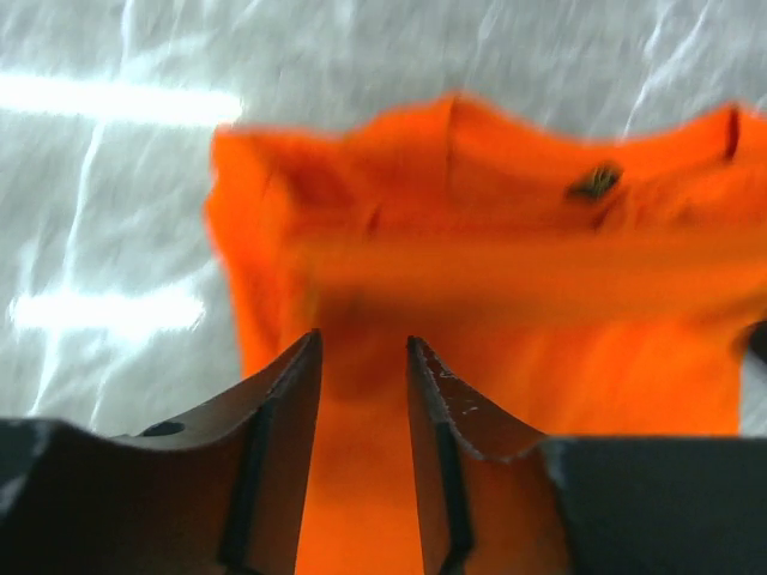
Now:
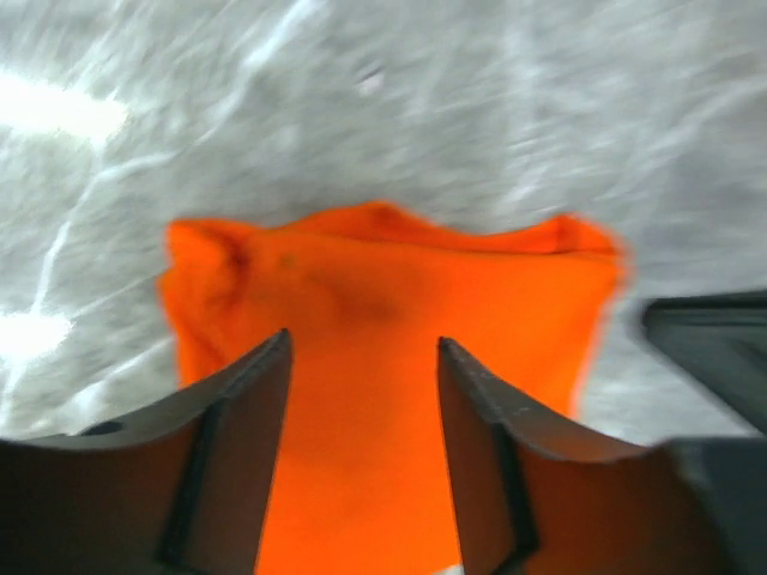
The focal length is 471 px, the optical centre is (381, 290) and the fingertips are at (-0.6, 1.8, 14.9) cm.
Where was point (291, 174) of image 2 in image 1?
[350, 56]
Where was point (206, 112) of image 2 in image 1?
out of view
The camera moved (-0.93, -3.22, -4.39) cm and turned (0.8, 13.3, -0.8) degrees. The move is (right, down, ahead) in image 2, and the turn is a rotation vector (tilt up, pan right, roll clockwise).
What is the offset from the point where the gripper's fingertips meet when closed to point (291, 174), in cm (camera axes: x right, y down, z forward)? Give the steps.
In image 1: (350, 56)
Lens distortion: small
Corrected for the turn = (350, 56) rotated by (-0.8, -13.3, 0.8) degrees = (240, 53)
Shift in y = 53 - 174 = -121 px
Pixels from centre = 53 - 290 = -237 px
Depth = (focal length × move down - pixels from centre × move ahead) / shift = (471 × (-3.22) - (-237) × (-4.39)) / (-121) = (-1516.62 - 1040.43) / (-121) = -2557.05 / (-121) = 21.1 cm
Right of the camera = (x - centre x) × depth / focal length = (291 - 381) × 21.1 / 471 = -4.0 cm
Down from the camera = (y - centre y) × depth / focal length = (174 - 290) × 21.1 / 471 = -5.2 cm
Offset = (right, down, depth) - fingertips = (-4.0, -5.2, 21.1) - (-0.6, 1.8, 14.9) = (-3.4, -7.0, 6.2) cm
Between the fingers? no
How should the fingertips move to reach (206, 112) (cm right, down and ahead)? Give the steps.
In image 1: out of view, so can't triangulate
Estimated depth ≈ 18.9 cm
Right of the camera = (x - centre x) × depth / focal length = (206 - 381) × 18.9 / 471 = -7.0 cm
Down from the camera = (y - centre y) × depth / focal length = (112 - 290) × 18.9 / 471 = -7.1 cm
Offset = (right, down, depth) - fingertips = (-7.0, -7.1, 18.9) - (-0.6, 1.8, 14.9) = (-6.4, -8.9, 4.0) cm
Between the fingers? no
